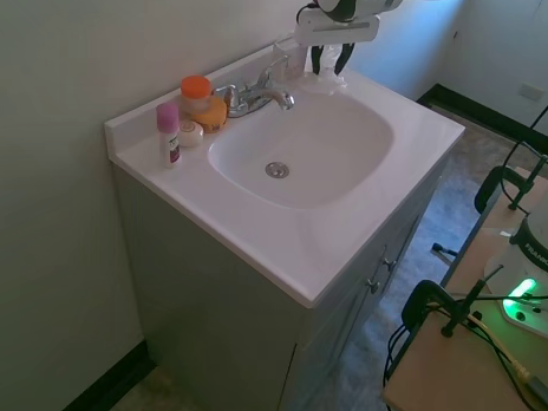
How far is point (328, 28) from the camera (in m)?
1.033
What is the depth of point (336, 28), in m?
1.038
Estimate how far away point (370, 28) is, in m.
1.070
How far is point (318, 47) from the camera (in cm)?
107.0
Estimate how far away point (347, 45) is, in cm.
109.4
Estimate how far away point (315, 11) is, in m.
1.002
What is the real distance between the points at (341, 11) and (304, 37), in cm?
19.2
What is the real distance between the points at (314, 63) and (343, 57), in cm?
7.3
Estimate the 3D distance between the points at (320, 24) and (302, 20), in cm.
4.3
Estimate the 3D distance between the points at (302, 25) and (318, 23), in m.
0.035
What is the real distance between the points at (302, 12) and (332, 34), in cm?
9.1
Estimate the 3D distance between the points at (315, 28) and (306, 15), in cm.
4.0
